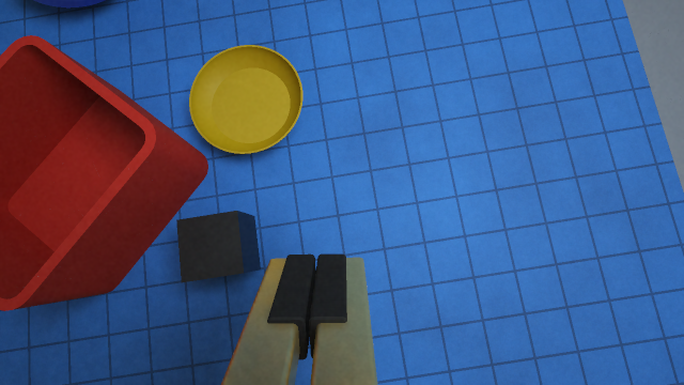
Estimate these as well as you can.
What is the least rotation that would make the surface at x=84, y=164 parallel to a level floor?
0°.
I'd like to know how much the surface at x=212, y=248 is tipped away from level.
0°.
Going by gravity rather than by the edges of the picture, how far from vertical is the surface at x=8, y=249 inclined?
0°.
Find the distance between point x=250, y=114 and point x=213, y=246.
3 in.
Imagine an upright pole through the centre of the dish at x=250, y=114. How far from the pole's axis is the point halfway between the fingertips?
4 in.
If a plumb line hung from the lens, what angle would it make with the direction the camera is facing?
9°.
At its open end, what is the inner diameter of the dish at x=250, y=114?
2 in.
